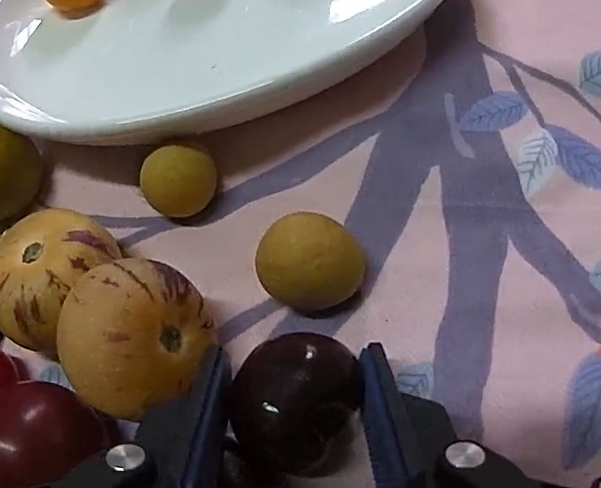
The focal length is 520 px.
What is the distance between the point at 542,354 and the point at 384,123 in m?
0.092

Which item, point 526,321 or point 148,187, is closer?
point 526,321

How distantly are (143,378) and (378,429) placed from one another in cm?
5.4

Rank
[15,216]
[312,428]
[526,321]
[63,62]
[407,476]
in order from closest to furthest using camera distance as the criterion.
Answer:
1. [407,476]
2. [312,428]
3. [526,321]
4. [15,216]
5. [63,62]

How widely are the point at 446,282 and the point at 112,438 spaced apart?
10.1 centimetres

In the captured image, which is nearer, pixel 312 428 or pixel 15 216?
pixel 312 428

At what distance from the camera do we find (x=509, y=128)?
0.160 meters

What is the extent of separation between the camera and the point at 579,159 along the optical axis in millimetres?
149

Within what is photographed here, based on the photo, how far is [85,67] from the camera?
22.3 cm

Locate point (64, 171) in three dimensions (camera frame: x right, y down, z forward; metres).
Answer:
(-0.095, -0.029, 0.191)

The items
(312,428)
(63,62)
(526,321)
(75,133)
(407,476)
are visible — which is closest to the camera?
(407,476)

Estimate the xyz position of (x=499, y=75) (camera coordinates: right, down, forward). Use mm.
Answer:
(73, -62, 172)

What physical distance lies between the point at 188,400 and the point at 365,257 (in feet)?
0.236

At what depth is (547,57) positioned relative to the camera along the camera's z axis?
0.173m

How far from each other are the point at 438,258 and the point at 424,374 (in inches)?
1.38

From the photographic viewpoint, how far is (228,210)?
170 mm

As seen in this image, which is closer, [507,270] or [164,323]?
[164,323]

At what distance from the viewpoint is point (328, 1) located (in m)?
0.212

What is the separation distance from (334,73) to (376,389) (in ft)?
0.326

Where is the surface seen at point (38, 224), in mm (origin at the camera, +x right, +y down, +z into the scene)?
(-80, -6, 144)

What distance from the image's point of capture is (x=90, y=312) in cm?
11.4

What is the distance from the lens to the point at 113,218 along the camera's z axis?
0.176 m

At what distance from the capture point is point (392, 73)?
182 mm
